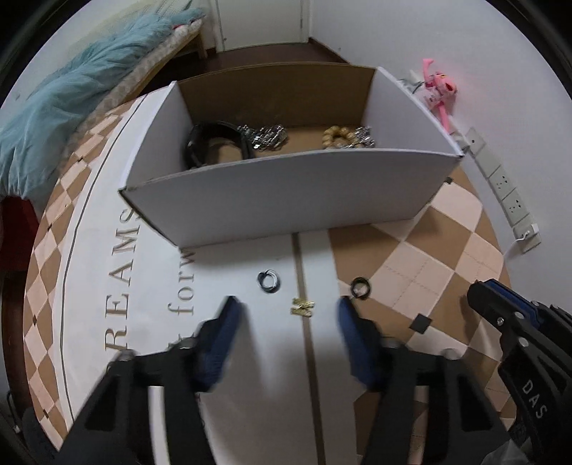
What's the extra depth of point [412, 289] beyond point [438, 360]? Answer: 0.066 m
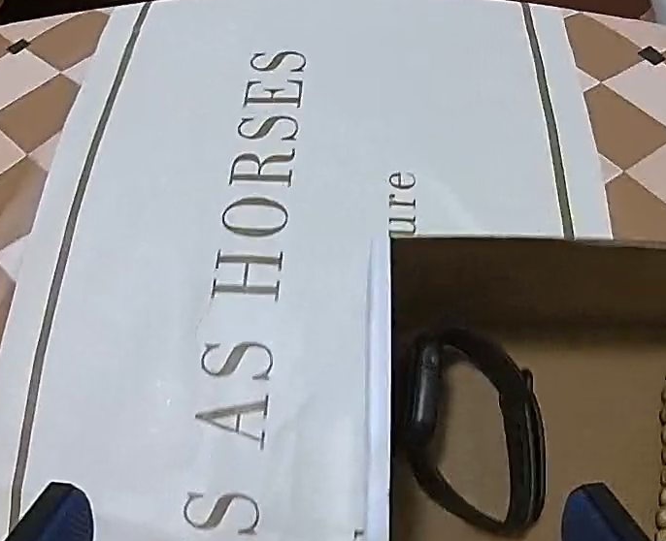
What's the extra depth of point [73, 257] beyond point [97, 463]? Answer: 0.040 m
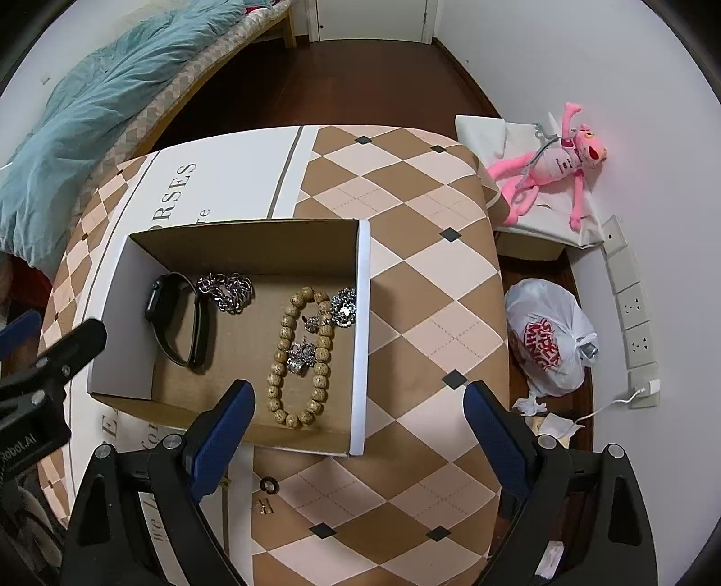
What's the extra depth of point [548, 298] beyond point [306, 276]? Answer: 0.340 m
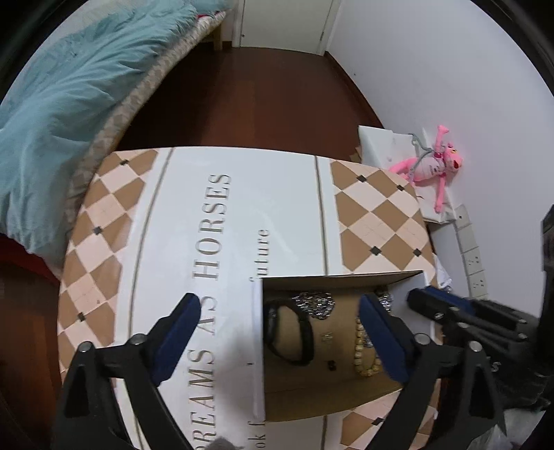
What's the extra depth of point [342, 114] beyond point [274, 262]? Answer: 0.898 m
